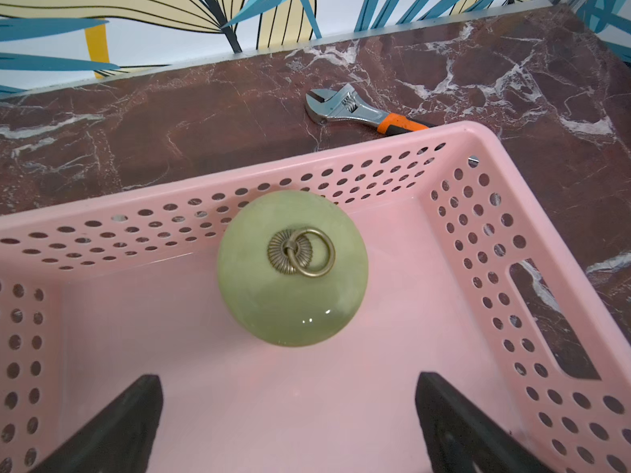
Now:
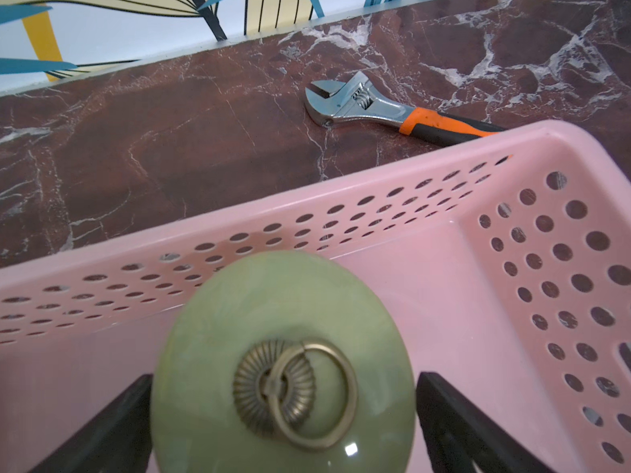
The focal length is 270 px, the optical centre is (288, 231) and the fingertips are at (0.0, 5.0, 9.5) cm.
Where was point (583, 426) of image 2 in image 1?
[494, 333]
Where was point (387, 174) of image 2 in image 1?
[359, 149]
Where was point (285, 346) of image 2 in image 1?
[294, 230]
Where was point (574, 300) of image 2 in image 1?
[485, 243]
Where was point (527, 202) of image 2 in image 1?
[458, 178]
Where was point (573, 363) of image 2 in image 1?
[486, 288]
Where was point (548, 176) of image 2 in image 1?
[469, 158]
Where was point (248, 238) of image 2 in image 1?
[270, 189]
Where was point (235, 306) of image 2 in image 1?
[266, 215]
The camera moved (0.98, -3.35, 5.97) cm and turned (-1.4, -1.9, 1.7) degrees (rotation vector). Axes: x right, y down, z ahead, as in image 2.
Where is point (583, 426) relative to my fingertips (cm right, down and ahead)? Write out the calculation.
In image 1: (494, 333)
Lens distortion: small
Corrected for the turn = (494, 333) rotated by (1.4, 1.9, -1.7) degrees = (510, 322)
Parallax in y = 322 − 426 = -104 px
Pixels from centre = 322 − 231 = 91 px
Depth = (focal length × move down − pixels from centre × move ahead) ÷ parallax = (270 × (-3.35) − 91 × 5.97) ÷ (-104) = (-904.5 − 543.27) ÷ (-104) = -1447.77 ÷ (-104) = 13.9 cm
Right of the camera ≈ 15.3 cm
Down from the camera ≈ 9.4 cm
Offset = (right, down, depth) − fingertips = (15.3, 9.4, 13.9) − (0.0, 5.0, 9.5) = (15.3, 4.4, 4.4) cm
Between the fingers? no
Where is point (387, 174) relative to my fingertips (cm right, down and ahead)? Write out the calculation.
In image 1: (359, 149)
Lens distortion: small, but non-square pixels can throw off triangulation
Depth by eye ≈ 11.2 cm
Right of the camera = (x − centre x) × depth ÷ focal length = (387 − 288) × 11.2 ÷ 270 = 4.1 cm
Down from the camera = (y − centre y) × depth ÷ focal length = (174 − 231) × 11.2 ÷ 270 = -2.4 cm
Offset = (right, down, depth) − fingertips = (4.1, -2.4, 11.2) − (0.0, 5.0, 9.5) = (4.1, -7.4, 1.7) cm
Between the fingers? no
